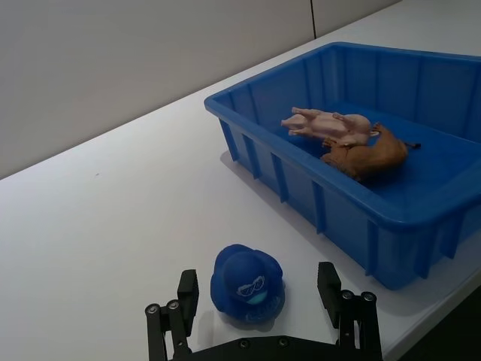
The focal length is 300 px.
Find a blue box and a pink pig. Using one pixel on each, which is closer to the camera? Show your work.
Blue box: at (404, 219), depth: about 12.8 cm
Pink pig: at (349, 129), depth: about 24.9 cm
Compare the depths: 12.8 < 24.9
Answer: blue box
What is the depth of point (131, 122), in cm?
49.2
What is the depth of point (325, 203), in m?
0.191
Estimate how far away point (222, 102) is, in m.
0.297
